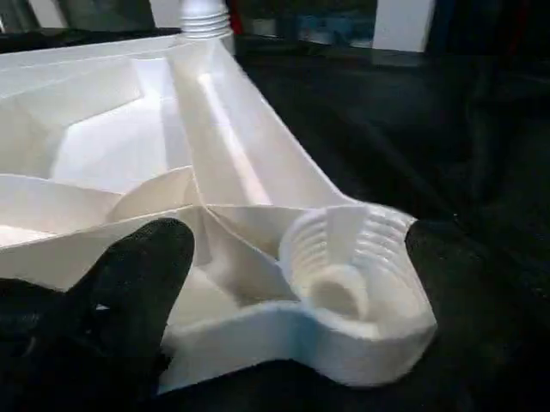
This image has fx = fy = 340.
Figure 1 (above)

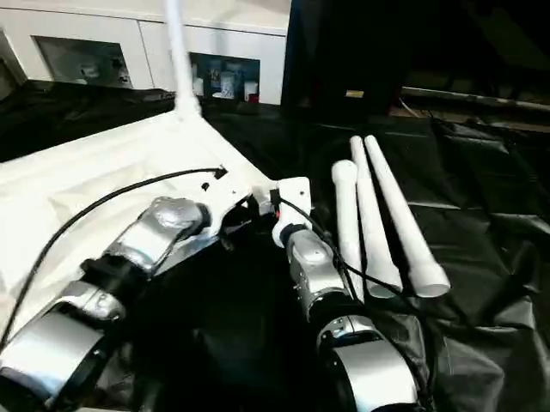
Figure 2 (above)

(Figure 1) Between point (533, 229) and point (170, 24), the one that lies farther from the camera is point (170, 24).
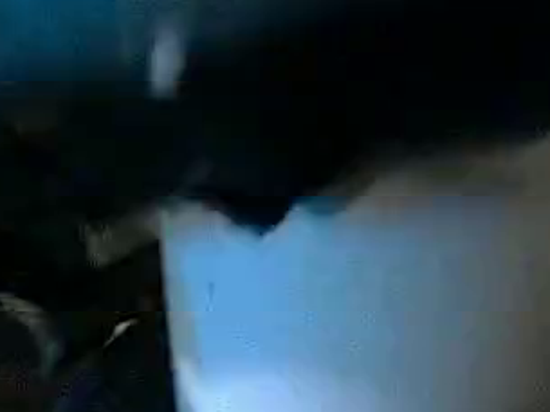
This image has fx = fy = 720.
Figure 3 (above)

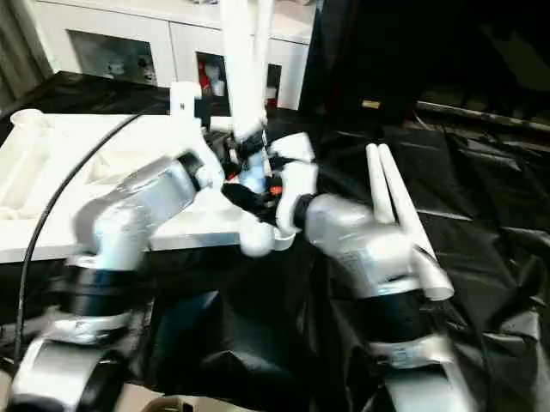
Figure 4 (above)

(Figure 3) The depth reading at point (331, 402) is 0.07m.
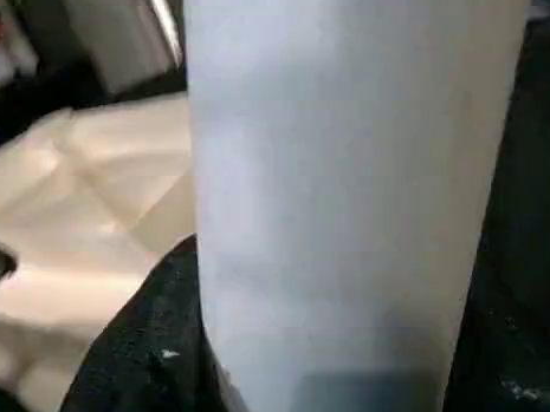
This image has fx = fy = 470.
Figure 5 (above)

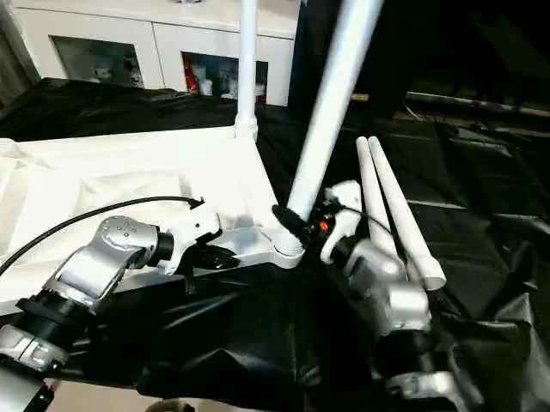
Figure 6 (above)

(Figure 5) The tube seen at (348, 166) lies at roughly 0.05m from the camera.
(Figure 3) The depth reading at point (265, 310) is 0.07m.
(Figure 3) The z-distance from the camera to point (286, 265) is 0.07m.
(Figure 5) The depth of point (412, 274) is 0.06m.
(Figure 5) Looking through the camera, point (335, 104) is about 0.05m away.
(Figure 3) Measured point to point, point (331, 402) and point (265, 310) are 0.01m apart.
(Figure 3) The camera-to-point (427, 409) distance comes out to 0.07m.
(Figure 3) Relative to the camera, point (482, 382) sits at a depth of 0.07m.
